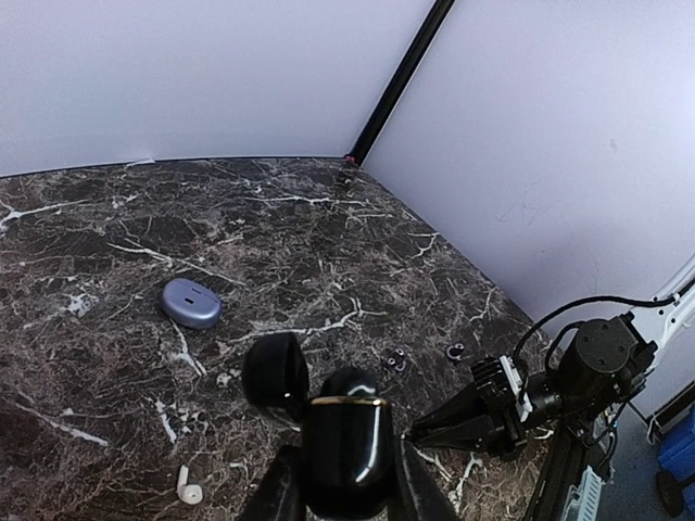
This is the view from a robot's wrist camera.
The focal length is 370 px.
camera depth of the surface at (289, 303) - 433 mm
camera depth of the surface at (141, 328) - 315 mm
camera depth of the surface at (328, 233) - 590 mm
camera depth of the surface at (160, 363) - 299 mm
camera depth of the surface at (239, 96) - 593 mm
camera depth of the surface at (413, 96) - 855 mm
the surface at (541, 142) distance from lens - 687 mm
